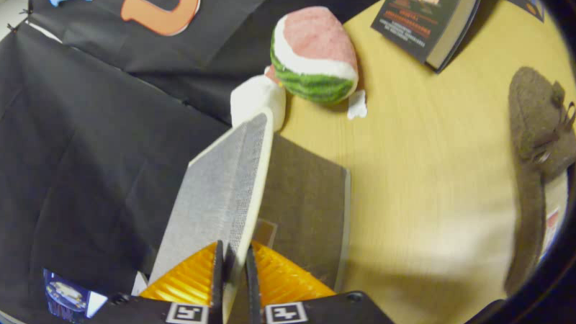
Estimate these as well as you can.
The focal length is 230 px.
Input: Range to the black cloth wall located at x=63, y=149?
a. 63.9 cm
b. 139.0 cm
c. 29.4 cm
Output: a. 63.9 cm
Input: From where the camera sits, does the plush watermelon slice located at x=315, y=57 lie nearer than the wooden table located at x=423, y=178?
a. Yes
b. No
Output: b. No
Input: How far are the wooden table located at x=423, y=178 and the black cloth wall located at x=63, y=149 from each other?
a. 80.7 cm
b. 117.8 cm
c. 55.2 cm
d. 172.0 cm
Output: b. 117.8 cm
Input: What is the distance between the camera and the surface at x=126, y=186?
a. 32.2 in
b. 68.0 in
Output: a. 32.2 in
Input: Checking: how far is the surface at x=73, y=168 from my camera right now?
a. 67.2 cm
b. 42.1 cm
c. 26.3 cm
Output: a. 67.2 cm
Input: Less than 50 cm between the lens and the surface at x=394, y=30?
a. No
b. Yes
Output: b. Yes
